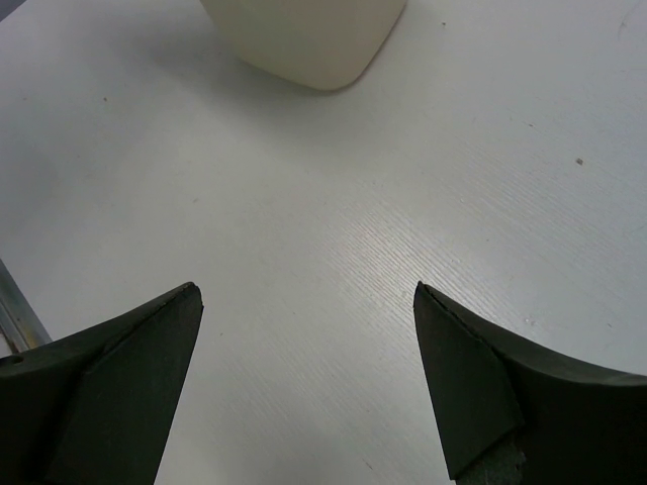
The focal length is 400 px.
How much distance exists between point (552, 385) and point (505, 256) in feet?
1.032

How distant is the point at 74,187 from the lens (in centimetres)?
45.2

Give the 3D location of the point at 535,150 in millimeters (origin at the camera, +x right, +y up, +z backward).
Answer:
(200, 93, -371)

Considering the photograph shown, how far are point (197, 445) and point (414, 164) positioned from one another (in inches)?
12.86

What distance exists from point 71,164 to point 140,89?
12.1 centimetres

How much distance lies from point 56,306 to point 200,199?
7.38 inches

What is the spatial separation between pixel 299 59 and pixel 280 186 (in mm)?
126

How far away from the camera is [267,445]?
0.334m

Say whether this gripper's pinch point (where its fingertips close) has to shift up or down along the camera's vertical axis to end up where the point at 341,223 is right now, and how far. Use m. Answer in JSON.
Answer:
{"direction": "up", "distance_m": 0.040}

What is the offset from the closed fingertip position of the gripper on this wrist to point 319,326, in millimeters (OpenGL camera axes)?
(3, -54, -207)

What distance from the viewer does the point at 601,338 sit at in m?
0.315

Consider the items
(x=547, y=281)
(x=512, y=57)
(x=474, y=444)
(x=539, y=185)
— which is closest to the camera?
(x=474, y=444)

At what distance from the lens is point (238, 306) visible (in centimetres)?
37.5

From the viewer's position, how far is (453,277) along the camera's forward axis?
349mm

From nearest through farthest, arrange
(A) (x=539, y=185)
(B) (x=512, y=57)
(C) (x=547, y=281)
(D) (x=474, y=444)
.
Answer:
1. (D) (x=474, y=444)
2. (C) (x=547, y=281)
3. (A) (x=539, y=185)
4. (B) (x=512, y=57)

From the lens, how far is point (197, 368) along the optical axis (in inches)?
14.34

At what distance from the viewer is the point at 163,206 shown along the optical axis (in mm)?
423

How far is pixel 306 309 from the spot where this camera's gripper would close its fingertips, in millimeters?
217

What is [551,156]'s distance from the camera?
36.6 cm

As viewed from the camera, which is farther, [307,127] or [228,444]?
[307,127]

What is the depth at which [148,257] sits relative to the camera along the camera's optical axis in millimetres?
408

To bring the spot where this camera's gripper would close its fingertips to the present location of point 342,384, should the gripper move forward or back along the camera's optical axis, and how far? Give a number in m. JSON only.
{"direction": "forward", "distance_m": 0.189}

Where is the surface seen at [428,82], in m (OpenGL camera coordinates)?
(0.109, 0.174, -0.412)

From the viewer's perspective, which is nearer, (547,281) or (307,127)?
(547,281)

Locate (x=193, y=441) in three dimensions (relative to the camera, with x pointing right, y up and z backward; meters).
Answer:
(-0.114, -0.169, -0.345)

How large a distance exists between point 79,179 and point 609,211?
1.793 ft

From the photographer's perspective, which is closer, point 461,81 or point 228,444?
point 228,444
